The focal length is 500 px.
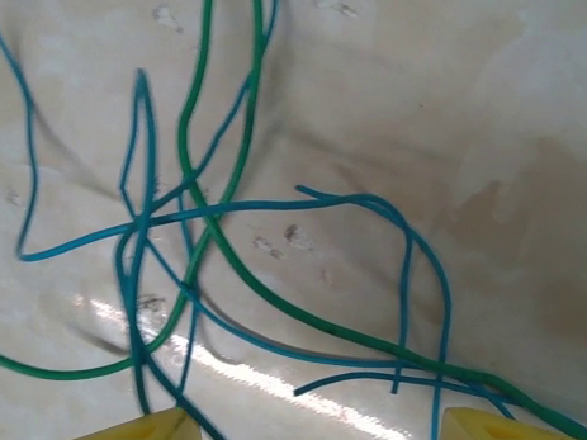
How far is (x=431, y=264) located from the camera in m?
0.14

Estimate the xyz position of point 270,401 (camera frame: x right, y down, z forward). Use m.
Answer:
(-0.007, 0.057, 0.156)

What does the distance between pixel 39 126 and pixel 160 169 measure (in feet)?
0.15

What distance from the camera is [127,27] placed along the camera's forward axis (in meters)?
0.17

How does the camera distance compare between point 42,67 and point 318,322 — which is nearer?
point 318,322

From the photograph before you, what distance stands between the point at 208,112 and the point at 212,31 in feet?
0.08

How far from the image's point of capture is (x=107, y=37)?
0.547 feet

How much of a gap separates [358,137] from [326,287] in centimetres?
4.6

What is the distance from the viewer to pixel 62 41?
17.1 cm

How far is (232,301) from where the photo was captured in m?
0.16

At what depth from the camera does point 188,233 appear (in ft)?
0.53

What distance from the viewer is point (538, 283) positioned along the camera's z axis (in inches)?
5.42

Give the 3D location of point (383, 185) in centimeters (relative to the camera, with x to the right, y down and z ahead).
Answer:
(2.7, -1.0, 14.7)

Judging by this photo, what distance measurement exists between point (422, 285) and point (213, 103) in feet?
0.28

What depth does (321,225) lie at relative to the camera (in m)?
0.15

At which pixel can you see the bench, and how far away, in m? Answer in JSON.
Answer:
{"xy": [545, 124], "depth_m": 0.137}
